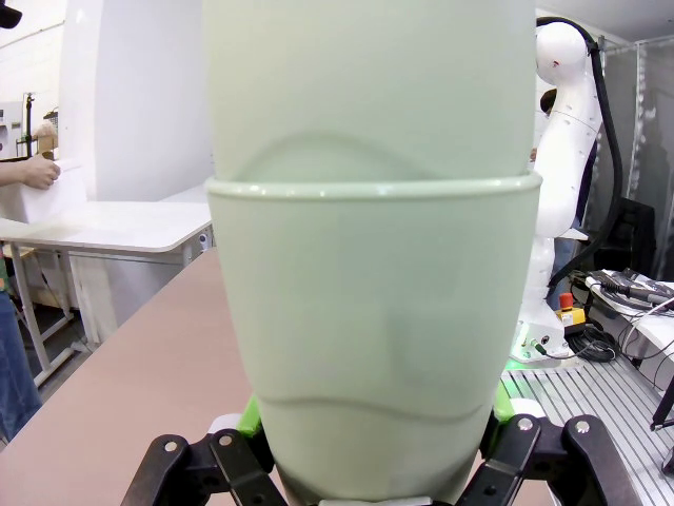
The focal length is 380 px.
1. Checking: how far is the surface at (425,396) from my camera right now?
7.4cm
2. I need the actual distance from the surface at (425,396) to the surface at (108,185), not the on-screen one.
214.8cm
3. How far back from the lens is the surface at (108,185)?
175.9cm
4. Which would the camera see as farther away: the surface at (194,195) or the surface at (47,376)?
the surface at (194,195)
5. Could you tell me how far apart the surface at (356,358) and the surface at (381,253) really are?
2.2cm
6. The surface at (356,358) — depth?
7.0cm
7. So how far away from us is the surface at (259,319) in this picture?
7.4cm
